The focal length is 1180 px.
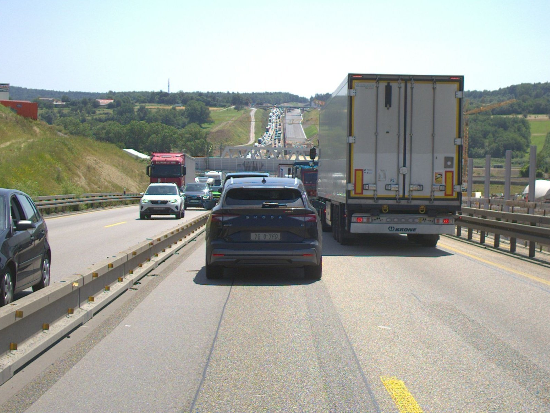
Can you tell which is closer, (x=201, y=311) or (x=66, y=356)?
(x=66, y=356)

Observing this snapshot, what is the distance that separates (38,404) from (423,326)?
5.58 meters

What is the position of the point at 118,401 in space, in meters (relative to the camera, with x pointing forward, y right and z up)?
(8.23, -1.09, -1.35)

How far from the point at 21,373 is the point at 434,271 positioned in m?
12.1

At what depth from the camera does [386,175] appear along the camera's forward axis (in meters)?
25.9

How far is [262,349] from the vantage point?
1093cm

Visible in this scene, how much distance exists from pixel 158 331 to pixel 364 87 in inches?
581

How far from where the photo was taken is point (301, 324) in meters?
12.7

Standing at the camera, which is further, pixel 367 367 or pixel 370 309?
pixel 370 309

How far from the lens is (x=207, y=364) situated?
999 cm

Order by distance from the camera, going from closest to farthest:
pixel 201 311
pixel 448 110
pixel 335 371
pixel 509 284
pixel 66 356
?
pixel 335 371 < pixel 66 356 < pixel 201 311 < pixel 509 284 < pixel 448 110

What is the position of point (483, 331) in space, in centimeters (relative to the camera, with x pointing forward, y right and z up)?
(1233, 218, -130)

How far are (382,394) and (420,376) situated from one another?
3.00 feet

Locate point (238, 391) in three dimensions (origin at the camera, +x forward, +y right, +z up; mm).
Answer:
(8656, -272, -1350)

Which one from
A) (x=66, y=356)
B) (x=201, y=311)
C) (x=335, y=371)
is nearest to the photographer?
(x=335, y=371)

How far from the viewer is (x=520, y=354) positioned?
35.6 ft

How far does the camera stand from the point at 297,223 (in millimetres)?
17321

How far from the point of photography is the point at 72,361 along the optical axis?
996 cm

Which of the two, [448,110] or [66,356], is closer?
[66,356]

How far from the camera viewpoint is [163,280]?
18245 mm

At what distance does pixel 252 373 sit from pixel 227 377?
22 centimetres

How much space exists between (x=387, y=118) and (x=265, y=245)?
380 inches

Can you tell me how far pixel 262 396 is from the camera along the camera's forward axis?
28.0ft
